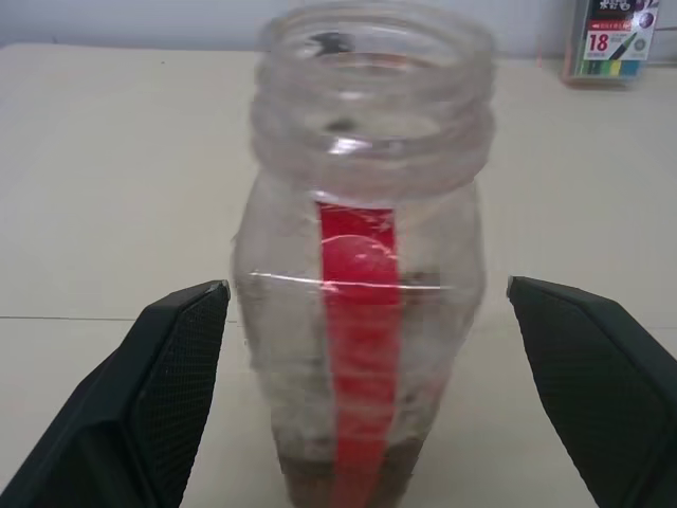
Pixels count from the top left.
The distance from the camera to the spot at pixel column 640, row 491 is 6.0 centimetres.
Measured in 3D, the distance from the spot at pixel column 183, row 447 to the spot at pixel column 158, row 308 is 2.5 centimetres.
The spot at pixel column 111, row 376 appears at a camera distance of 6.1 centimetres.
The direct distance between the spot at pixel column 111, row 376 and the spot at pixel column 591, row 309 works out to 8.1 centimetres.
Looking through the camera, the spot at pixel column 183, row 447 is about 7.1 centimetres away.
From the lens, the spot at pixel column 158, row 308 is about 7.6 centimetres away.
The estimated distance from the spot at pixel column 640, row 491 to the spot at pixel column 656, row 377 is 1.7 centimetres.
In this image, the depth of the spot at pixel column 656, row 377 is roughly 6.0 centimetres.
